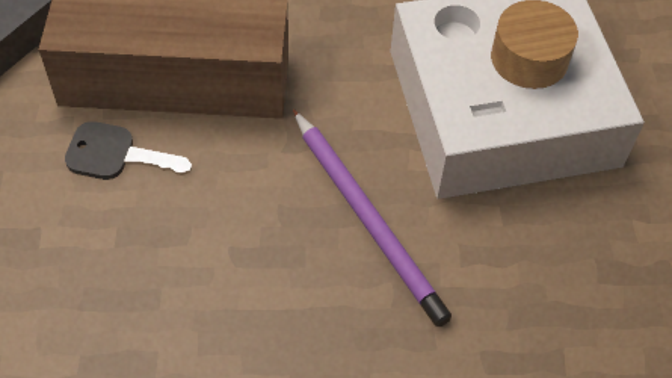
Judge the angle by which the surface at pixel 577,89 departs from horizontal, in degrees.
0°

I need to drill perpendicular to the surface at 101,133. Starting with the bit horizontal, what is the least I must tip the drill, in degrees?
90°

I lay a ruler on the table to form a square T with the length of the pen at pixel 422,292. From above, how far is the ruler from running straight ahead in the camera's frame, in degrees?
59°

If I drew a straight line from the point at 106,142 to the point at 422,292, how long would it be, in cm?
14 cm

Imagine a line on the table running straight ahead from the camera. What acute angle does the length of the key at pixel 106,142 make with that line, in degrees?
80°

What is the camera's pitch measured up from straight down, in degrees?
31°

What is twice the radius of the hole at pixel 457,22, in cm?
2 cm

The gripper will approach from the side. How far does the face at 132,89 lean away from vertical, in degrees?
0°

